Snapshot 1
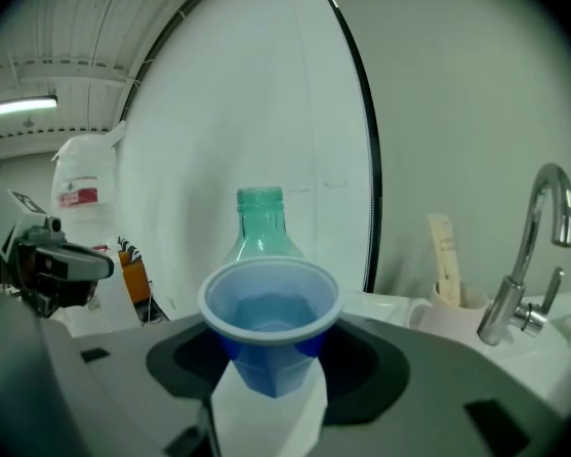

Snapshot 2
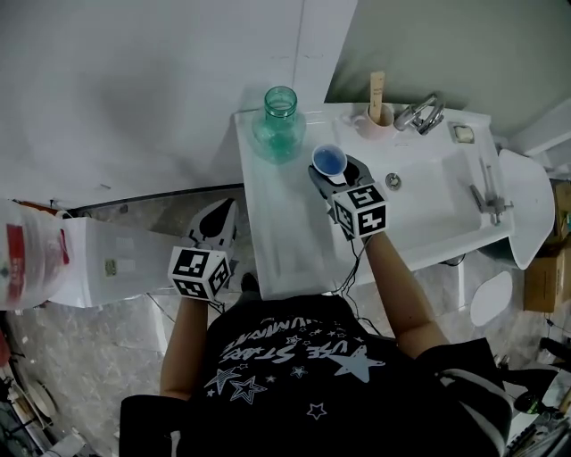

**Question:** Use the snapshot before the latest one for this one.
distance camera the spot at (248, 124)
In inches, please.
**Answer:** 13.2 in

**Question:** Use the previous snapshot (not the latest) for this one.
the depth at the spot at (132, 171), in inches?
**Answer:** 40.8 in

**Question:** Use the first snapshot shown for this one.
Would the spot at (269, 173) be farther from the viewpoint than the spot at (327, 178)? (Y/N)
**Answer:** Y

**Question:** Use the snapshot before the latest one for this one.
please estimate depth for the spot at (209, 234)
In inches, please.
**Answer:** 18.4 in

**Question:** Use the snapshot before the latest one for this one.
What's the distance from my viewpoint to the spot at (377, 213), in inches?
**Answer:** 10.6 in

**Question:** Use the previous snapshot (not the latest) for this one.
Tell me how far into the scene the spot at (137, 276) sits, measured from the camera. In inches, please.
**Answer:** 43.9 in

